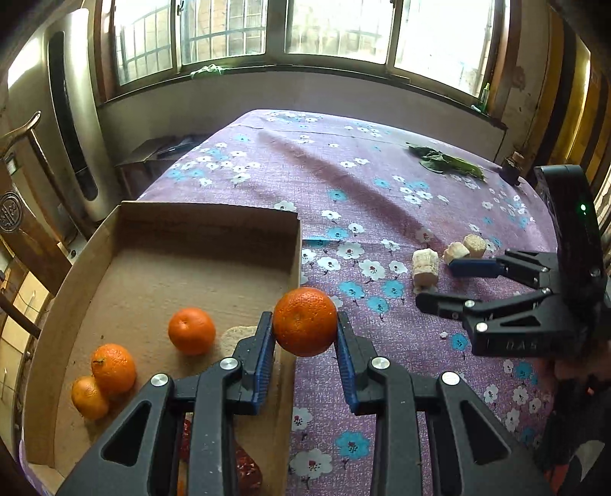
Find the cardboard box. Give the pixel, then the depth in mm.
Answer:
(183, 217), 206 mm

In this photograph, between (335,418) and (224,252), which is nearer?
(335,418)

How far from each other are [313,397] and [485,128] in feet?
5.03

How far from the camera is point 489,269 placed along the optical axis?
17.1 centimetres

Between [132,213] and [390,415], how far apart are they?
0.27 m

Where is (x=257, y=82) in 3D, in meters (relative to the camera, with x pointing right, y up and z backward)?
(-0.245, 0.911, -0.962)

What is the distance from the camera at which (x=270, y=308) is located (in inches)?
7.21

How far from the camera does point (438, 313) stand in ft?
0.49

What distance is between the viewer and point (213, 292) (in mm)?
186

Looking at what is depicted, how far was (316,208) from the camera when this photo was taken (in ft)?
0.89

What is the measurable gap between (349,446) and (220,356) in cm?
11.1

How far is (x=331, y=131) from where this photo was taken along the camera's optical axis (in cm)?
46.7

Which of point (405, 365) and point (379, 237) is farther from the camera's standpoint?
point (379, 237)

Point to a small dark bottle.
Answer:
(511, 168)

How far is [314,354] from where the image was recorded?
0.11 metres

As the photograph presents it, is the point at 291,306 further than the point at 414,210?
No

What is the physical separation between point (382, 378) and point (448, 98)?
1386 mm

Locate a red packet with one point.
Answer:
[245,466]

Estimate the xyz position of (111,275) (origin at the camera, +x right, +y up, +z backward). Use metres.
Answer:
(-0.196, -0.019, -0.178)

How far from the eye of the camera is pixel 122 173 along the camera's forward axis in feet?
3.47
